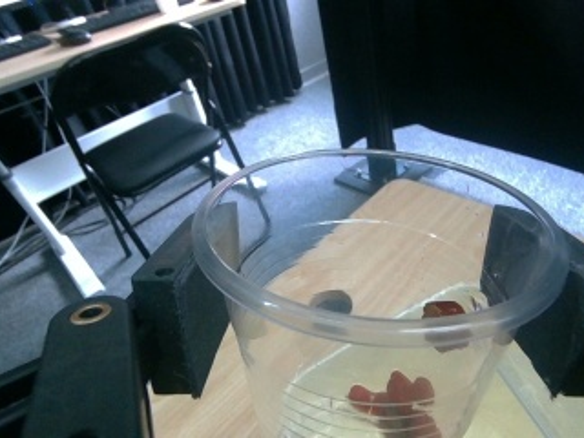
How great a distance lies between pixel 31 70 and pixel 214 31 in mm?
1155

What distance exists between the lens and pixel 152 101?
6.061 ft

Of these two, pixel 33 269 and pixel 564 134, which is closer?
pixel 564 134

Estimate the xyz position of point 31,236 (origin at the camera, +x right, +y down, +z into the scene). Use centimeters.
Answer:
(-113.5, 7.7, 183.4)

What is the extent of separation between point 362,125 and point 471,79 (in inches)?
16.72

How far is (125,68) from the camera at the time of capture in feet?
3.46

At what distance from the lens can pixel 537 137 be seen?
46.14 inches

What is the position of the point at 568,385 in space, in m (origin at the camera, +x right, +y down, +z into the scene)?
(0.055, 0.033, 0.073)

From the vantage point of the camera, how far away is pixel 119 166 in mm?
1228

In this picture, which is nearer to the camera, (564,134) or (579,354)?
(579,354)

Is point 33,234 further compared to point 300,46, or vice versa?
point 300,46

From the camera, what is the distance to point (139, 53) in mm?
1062

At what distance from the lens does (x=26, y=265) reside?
5.607 ft

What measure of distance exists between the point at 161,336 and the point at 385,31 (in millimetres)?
1473

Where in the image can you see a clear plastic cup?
[369, 302]

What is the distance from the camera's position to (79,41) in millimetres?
1209

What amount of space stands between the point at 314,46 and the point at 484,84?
63.67 inches

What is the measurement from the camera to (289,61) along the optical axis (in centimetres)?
242.6
